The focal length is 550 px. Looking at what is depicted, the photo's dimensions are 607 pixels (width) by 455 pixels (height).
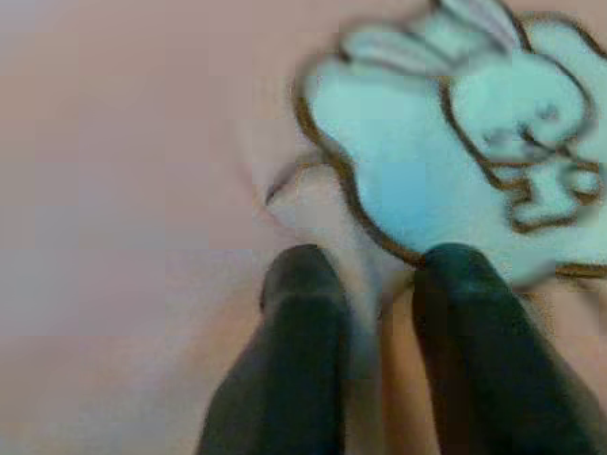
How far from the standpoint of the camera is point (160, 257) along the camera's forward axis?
0.107 meters

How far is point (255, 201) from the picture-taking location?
11.0cm

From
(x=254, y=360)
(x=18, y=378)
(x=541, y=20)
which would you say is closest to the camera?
(x=254, y=360)

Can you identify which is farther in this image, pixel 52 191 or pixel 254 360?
pixel 52 191

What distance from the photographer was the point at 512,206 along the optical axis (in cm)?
10.9

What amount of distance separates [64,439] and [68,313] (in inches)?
0.85

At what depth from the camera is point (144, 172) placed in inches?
4.51

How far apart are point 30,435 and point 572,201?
111mm

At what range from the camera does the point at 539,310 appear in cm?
9.9

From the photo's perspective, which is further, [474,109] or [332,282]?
[474,109]

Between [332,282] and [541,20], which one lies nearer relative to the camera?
[332,282]

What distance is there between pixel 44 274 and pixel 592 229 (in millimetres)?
107

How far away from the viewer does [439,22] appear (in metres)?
0.127

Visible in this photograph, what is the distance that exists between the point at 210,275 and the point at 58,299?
0.028 m

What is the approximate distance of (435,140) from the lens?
0.113 metres

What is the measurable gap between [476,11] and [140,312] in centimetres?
10.2

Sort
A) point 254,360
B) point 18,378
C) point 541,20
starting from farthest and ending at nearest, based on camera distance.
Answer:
point 541,20
point 18,378
point 254,360

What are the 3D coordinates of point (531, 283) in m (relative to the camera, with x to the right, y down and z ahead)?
(0.044, 0.011, 0.102)

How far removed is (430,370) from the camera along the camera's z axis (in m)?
0.089

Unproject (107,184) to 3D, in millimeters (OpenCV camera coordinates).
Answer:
(-40, -9, 114)

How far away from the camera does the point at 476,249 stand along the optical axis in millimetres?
101

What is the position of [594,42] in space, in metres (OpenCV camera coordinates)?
(0.069, -0.044, 0.125)
